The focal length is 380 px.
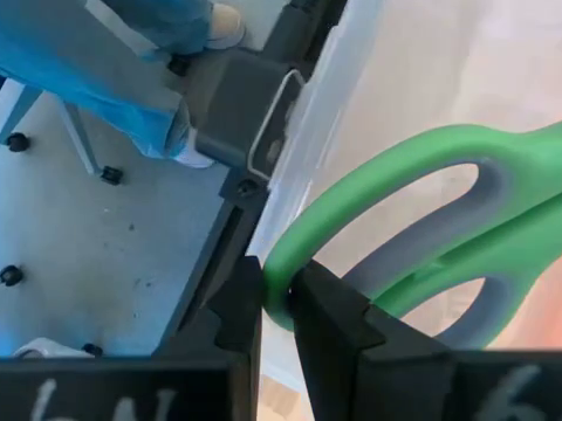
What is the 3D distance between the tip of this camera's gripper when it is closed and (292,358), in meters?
0.08

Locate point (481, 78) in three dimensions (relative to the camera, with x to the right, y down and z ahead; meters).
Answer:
(0.087, -0.058, 0.175)

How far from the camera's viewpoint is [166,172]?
1.07 meters

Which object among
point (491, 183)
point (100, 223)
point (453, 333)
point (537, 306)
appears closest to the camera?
point (491, 183)

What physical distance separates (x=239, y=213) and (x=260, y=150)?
5.8 centimetres

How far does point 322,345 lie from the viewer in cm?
7.9

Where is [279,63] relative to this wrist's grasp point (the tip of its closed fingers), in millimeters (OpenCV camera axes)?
(-1, -74, 35)

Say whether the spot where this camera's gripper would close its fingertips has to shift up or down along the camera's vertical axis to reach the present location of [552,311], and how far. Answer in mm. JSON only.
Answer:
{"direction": "down", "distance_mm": 23}

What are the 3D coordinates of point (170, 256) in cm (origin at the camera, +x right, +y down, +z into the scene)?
(-31.6, 13.1, 106.1)

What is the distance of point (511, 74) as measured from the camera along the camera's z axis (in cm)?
17.3

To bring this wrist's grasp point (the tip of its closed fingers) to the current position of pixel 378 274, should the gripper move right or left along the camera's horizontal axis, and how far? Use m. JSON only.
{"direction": "right", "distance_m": 0.025}

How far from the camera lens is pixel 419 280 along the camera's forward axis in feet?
0.34

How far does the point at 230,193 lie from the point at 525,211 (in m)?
0.13

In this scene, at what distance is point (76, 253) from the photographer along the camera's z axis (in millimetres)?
1133

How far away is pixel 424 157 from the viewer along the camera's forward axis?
0.08 m

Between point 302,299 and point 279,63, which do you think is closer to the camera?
point 302,299

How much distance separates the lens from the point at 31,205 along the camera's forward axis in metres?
1.18

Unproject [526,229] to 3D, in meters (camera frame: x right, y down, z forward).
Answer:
(0.058, 0.005, 0.097)

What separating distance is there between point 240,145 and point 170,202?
971 mm

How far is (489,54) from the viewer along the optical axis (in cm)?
17.5

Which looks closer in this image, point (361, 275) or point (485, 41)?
point (361, 275)

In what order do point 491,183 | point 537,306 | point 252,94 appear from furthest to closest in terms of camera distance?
point 537,306
point 252,94
point 491,183

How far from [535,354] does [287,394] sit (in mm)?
169

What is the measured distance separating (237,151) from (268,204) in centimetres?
3.2

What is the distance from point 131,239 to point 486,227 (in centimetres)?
111.3

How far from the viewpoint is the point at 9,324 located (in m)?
1.18

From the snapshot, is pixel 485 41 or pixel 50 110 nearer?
pixel 485 41
